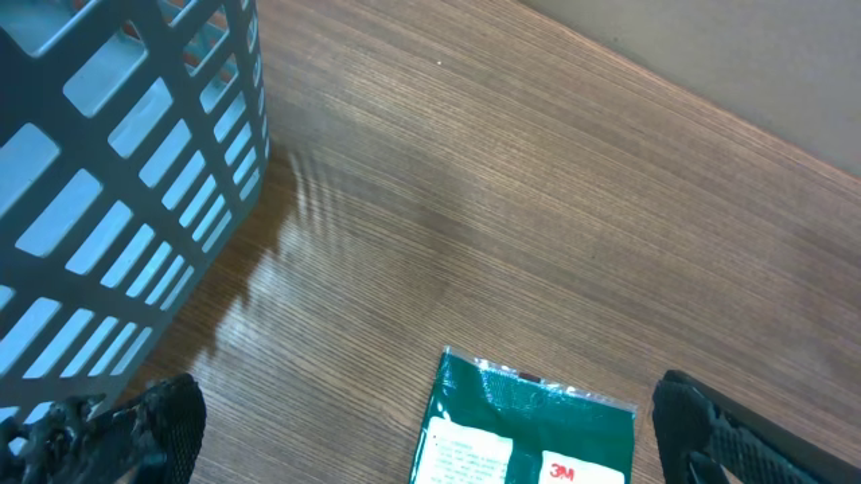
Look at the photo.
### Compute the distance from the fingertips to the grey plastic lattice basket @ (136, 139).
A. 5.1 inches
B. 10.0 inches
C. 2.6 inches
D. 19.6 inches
A

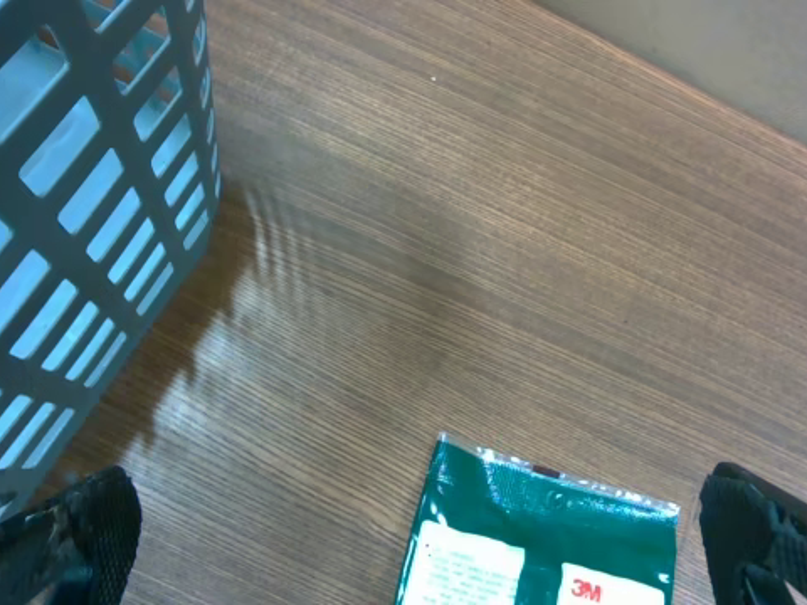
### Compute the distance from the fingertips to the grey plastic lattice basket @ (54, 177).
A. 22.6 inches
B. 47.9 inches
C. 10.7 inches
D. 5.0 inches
D

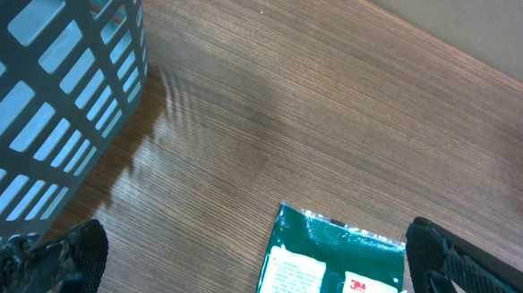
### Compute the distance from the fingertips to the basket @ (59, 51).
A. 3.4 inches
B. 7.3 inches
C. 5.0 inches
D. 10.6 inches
C

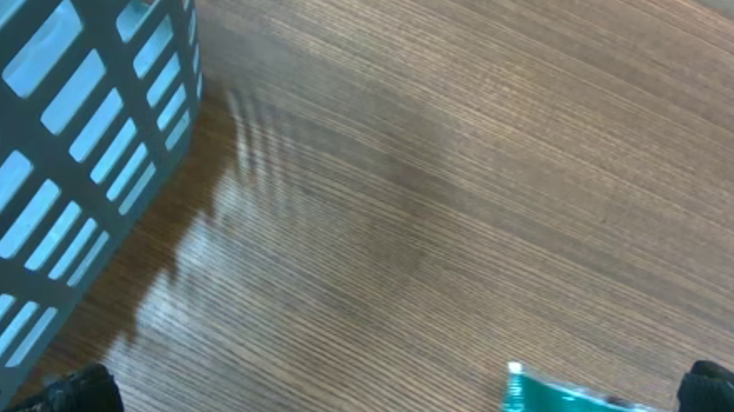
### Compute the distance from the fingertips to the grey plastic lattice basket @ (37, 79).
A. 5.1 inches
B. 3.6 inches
A

